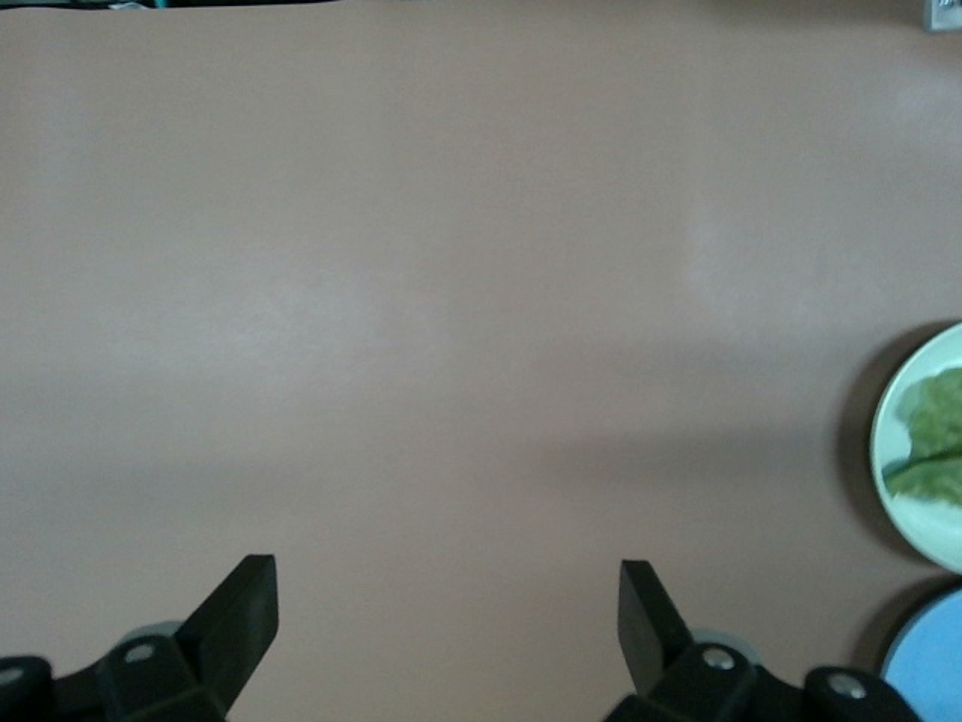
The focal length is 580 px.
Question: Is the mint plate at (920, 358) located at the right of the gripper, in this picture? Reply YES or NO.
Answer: YES

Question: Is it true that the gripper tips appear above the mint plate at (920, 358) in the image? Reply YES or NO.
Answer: NO.

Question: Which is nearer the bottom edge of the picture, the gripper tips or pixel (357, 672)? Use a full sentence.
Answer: Pixel (357, 672) is closer to the bottom edge than the gripper tips.

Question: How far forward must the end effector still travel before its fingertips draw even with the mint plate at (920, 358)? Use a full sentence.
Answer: Measured along the approach axis, the fingertips are short of the mint plate at (920, 358) by 27.9 cm.

